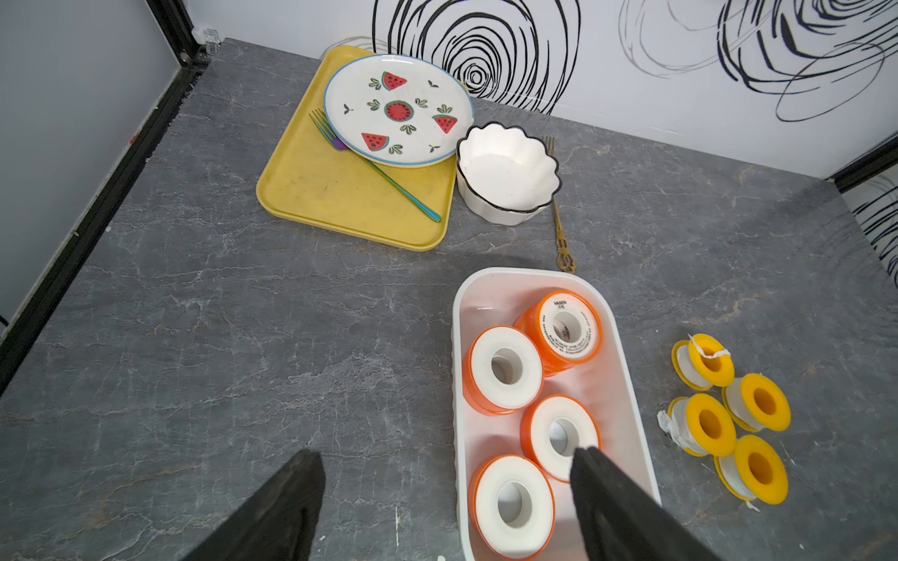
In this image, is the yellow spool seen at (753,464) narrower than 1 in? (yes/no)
no

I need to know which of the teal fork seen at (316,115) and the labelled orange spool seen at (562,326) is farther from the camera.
The teal fork is the farther one.

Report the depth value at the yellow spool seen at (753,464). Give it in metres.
That's 0.333 m.

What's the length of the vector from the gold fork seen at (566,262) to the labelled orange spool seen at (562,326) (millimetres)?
Estimated: 117 mm.

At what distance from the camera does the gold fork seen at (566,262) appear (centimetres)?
Maybe 40.9 cm.

